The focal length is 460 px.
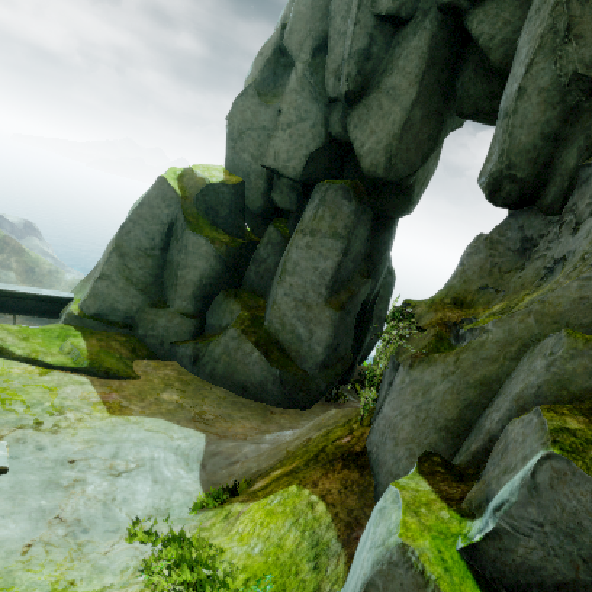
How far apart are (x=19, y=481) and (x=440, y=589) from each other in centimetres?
742

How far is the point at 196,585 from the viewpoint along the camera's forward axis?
5.48 m

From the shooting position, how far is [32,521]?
704 cm

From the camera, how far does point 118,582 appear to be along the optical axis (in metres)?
6.32

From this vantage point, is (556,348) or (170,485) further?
(170,485)

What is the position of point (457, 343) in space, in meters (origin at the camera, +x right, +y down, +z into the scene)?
(2.49, 0.74, 6.94)

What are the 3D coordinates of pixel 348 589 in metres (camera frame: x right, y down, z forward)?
(0.45, 2.46, 3.73)

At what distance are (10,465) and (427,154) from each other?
11.8m

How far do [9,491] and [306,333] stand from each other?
8.17 metres

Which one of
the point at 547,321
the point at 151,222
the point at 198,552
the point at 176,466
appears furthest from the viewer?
the point at 151,222

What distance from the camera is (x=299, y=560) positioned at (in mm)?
5592

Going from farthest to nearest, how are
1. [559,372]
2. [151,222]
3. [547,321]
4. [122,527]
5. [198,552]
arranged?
1. [151,222]
2. [122,527]
3. [198,552]
4. [547,321]
5. [559,372]

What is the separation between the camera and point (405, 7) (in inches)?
477

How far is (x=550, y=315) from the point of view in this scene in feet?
18.4

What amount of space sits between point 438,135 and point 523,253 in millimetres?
5883

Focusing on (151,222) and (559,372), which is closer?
(559,372)

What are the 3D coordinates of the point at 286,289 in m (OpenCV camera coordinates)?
(-0.24, -0.16, 14.09)

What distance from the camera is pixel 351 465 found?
671 cm

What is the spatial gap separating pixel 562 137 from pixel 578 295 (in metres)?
3.34

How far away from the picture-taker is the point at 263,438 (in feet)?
33.8

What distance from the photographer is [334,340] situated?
13.6 m

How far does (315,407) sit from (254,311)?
361 centimetres

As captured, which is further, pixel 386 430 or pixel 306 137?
pixel 306 137
